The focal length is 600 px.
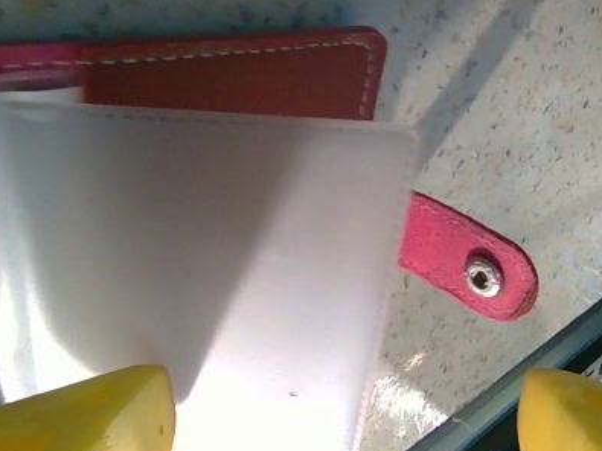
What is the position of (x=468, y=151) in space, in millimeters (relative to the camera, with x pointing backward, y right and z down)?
(-170, 49, -22)

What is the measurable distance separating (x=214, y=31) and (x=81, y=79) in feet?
0.082

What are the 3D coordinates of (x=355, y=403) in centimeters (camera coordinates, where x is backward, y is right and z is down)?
(-10.6, 1.0, 3.1)

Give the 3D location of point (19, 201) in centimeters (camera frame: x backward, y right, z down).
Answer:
(-8.4, -3.9, -0.3)

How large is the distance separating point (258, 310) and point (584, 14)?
147 millimetres

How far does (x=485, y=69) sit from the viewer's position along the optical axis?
154mm

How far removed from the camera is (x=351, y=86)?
0.374ft

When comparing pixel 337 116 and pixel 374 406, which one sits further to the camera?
pixel 374 406

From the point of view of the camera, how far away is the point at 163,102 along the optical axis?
0.092 m

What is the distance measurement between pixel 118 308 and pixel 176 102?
33 millimetres

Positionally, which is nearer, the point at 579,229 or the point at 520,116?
the point at 520,116

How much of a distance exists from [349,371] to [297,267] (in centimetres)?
2.4

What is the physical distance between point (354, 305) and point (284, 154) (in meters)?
0.028

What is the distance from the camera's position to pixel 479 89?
157mm

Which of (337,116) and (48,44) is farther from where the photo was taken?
(337,116)

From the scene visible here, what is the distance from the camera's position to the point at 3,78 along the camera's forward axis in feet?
0.254

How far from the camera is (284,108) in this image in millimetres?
107

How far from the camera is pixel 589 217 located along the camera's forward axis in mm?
271

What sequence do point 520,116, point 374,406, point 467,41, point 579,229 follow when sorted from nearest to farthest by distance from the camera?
point 467,41 → point 520,116 → point 374,406 → point 579,229

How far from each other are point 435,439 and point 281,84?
0.764 ft

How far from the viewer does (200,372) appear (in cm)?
10.0

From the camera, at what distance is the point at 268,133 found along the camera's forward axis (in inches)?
3.09

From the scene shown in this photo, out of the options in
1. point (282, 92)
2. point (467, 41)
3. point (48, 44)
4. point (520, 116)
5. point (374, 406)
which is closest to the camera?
point (48, 44)
